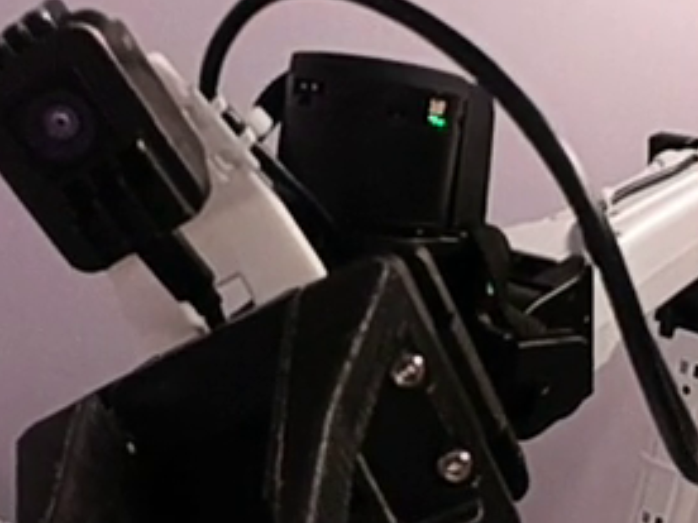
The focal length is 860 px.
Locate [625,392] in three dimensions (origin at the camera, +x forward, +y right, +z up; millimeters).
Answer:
(753, 253, -118)

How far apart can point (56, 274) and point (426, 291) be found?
713 millimetres

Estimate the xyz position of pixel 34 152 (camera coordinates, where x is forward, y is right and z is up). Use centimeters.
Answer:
(16.6, -6.3, 2.3)

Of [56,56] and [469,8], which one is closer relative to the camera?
[56,56]

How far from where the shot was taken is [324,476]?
0.120m

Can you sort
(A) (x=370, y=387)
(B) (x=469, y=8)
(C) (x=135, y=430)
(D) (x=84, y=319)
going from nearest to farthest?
(A) (x=370, y=387) < (C) (x=135, y=430) < (B) (x=469, y=8) < (D) (x=84, y=319)

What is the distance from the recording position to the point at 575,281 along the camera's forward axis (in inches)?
12.28

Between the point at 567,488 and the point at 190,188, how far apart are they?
67.9 centimetres

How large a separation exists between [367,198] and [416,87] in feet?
0.115

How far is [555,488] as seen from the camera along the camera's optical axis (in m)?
0.770

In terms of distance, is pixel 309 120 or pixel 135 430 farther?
pixel 309 120

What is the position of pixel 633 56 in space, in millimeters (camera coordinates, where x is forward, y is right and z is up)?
(729, 250, 187)

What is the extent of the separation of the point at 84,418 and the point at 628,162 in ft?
2.135

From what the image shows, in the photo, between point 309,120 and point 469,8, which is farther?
point 469,8

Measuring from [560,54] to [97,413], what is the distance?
0.649 meters

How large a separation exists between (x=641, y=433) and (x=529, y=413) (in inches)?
20.42

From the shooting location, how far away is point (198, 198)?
0.576 ft

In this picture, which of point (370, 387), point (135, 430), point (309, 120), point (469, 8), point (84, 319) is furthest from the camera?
point (84, 319)

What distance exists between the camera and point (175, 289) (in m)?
0.193

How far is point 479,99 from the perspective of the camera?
0.894ft

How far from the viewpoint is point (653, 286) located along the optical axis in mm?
381

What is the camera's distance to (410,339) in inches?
6.34

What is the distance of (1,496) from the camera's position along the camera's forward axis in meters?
0.859
